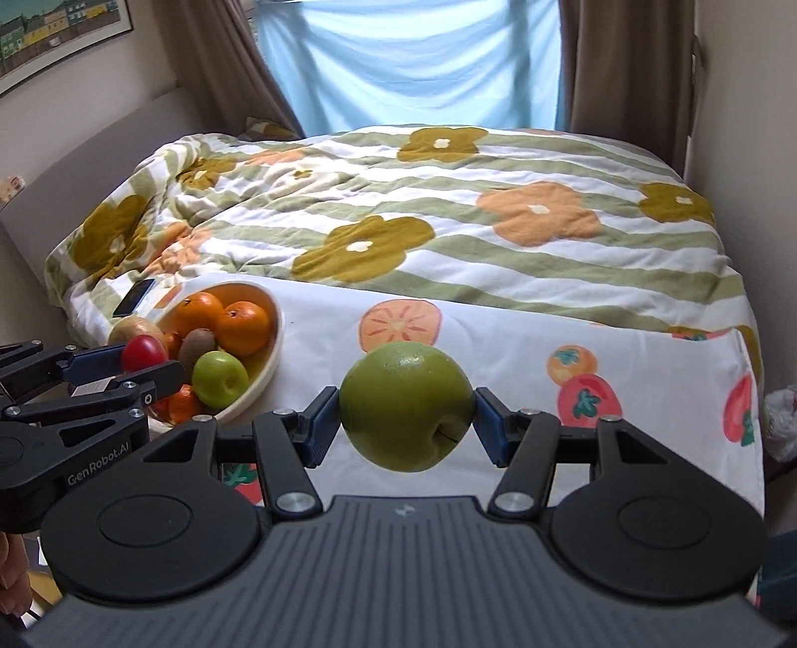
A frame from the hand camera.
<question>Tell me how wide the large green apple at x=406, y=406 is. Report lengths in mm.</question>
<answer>47</answer>
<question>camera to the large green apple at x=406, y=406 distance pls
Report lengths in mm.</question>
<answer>117</answer>
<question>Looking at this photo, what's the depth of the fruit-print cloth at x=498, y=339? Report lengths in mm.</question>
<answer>339</answer>
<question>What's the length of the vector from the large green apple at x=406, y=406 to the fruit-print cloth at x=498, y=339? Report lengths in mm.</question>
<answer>239</answer>
